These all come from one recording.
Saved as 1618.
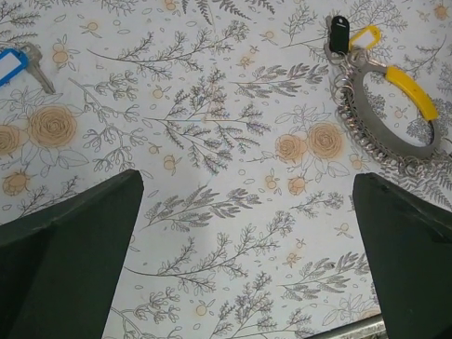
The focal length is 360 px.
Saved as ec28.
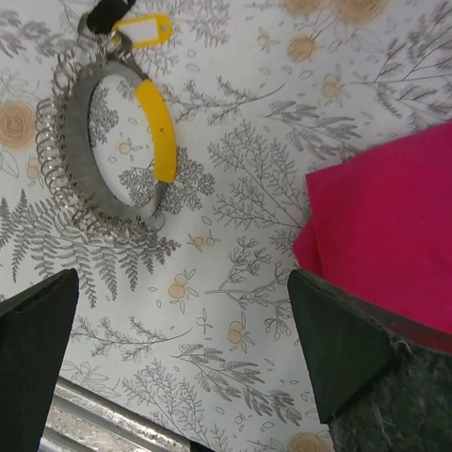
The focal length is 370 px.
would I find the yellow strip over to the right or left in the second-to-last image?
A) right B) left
A
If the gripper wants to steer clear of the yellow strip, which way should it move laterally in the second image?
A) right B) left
A
